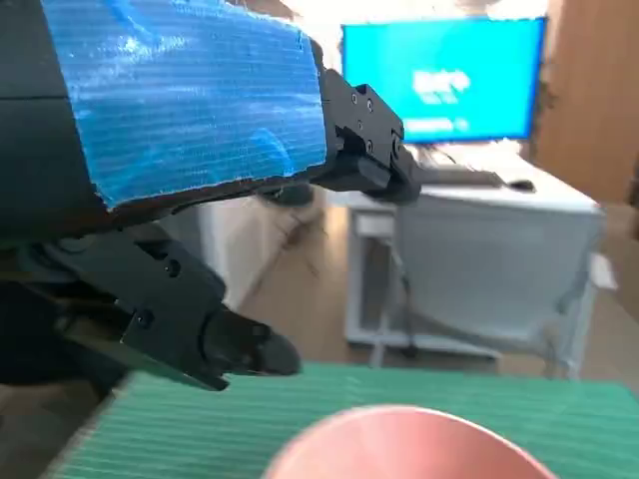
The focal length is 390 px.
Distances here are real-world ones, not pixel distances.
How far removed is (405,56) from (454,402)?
97.2 cm

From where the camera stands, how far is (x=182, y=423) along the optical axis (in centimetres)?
40.8

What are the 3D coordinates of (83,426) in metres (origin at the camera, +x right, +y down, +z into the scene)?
(-0.761, 0.599, 1.257)

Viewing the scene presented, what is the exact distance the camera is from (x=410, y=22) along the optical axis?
3.531 feet

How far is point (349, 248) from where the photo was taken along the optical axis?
1457mm

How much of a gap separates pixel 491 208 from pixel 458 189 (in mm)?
132

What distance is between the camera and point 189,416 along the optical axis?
0.42 meters

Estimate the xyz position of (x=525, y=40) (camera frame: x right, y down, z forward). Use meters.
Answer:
(0.576, -0.560, 1.076)

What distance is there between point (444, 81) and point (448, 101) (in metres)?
0.06

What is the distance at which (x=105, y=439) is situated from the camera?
38.6 cm

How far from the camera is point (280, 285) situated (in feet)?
7.08

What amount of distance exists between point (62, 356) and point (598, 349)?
6.269 feet

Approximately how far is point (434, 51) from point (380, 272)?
753 millimetres

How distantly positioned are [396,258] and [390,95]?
1.570 feet

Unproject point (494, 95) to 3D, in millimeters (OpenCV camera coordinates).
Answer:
(510, -424, 1122)

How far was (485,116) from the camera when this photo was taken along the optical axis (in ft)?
3.74

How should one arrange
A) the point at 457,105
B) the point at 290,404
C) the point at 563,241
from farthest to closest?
the point at 457,105
the point at 563,241
the point at 290,404

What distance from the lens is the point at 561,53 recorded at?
2.64m

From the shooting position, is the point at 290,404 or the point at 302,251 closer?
the point at 290,404

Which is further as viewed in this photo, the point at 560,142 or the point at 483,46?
the point at 560,142

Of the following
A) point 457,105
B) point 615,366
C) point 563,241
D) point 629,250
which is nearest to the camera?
point 563,241

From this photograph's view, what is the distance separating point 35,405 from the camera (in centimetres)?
134.0

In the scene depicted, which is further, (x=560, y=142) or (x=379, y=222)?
(x=560, y=142)
